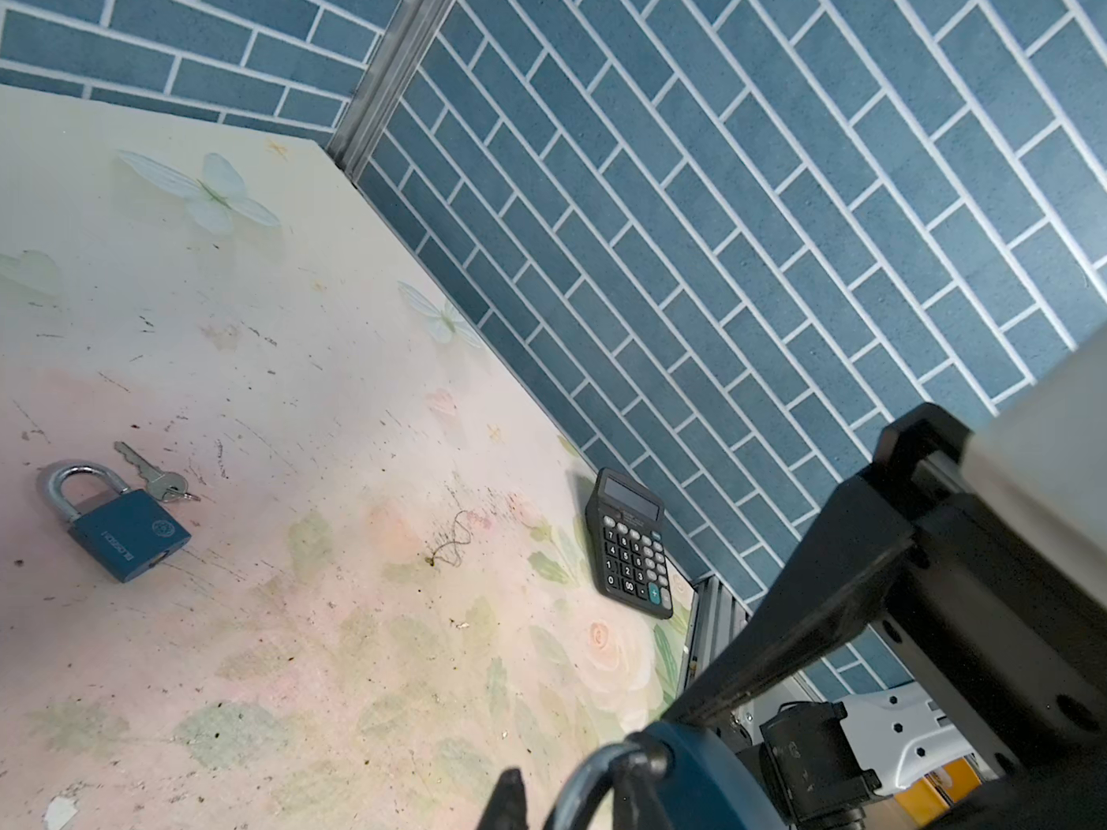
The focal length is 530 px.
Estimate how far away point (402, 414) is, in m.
0.484
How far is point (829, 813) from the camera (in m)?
0.388
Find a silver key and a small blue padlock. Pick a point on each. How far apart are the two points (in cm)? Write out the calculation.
Silver key: at (164, 484), depth ≈ 30.7 cm
Small blue padlock: at (127, 533), depth ≈ 27.0 cm
Difference in the image plane ≈ 2.5 cm
Depth difference = 30.7 − 27.0 = 3.7 cm
Straight-line distance = √(difference in the image plane² + depth difference²) = √(2.5² + 3.7²) = 4.5 cm
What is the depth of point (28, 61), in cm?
38.5
